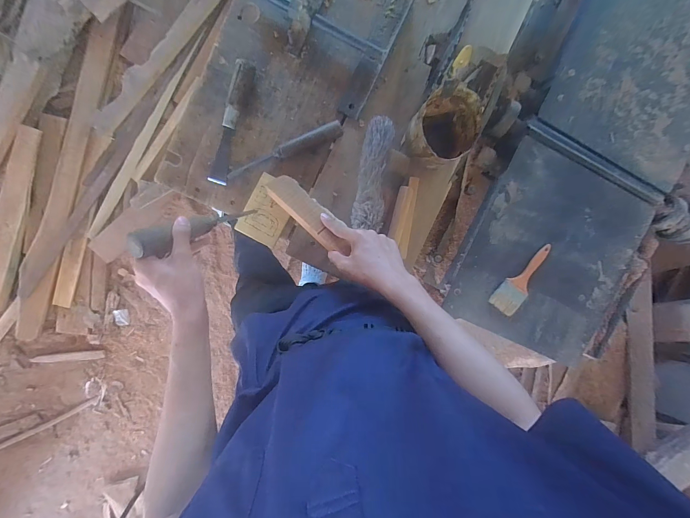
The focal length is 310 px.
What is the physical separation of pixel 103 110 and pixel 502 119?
1494 mm

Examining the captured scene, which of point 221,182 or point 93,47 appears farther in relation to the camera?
point 93,47

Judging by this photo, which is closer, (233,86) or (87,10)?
(233,86)

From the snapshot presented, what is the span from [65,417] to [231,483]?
1831 mm

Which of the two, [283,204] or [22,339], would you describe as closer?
[283,204]

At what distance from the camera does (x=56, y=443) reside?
59.68 inches

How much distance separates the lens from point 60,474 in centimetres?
153.3

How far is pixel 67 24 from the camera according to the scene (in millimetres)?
1223

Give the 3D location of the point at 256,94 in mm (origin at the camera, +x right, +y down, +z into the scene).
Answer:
(-173, -322, 612)

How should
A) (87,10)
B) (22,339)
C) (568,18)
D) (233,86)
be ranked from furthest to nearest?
(22,339) > (87,10) > (568,18) > (233,86)

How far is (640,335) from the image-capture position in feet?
3.873

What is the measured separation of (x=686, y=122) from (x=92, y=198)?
1.989m

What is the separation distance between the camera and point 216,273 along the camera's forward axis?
1411mm

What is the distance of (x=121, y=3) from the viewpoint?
1.238 metres

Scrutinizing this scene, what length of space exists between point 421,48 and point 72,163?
1459 mm

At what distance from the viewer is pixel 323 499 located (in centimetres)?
20.5

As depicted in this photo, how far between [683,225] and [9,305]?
240.1cm

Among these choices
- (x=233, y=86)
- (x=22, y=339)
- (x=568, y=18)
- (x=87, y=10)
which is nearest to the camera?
(x=233, y=86)

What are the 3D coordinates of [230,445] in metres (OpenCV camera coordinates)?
(-0.117, 0.191, 0.321)

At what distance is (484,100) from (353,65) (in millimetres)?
307

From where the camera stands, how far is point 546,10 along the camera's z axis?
30.04 inches

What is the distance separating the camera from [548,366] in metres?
1.207

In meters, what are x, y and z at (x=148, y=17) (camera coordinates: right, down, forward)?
(-0.808, -0.991, 1.285)
